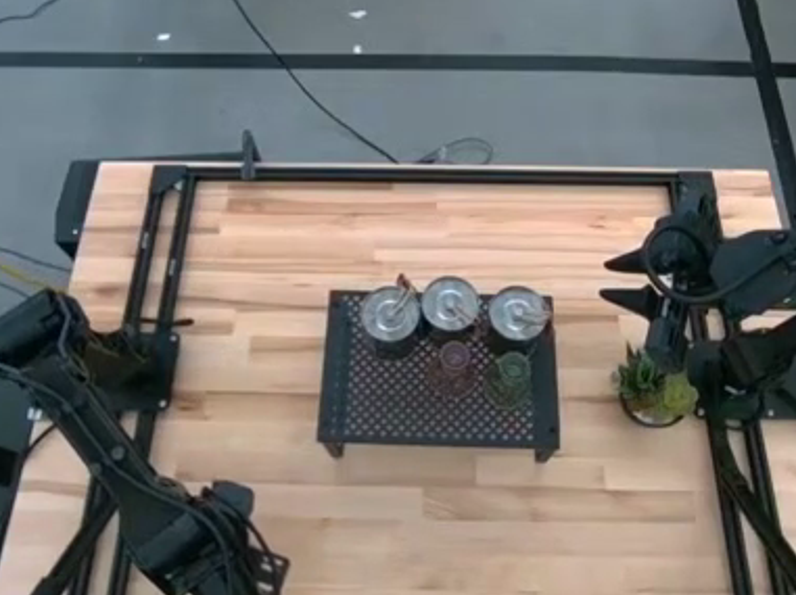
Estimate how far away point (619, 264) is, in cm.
69.4
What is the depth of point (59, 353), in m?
0.617
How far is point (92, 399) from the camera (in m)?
0.618
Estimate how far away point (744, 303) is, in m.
0.588
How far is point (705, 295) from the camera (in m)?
0.605
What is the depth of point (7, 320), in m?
0.652
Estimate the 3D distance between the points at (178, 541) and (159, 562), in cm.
2.4
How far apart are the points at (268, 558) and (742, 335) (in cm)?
66.9
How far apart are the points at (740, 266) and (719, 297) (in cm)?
9.3
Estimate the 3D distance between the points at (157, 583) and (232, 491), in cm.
17.5
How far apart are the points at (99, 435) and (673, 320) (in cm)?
53.4
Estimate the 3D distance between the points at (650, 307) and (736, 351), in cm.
36.4
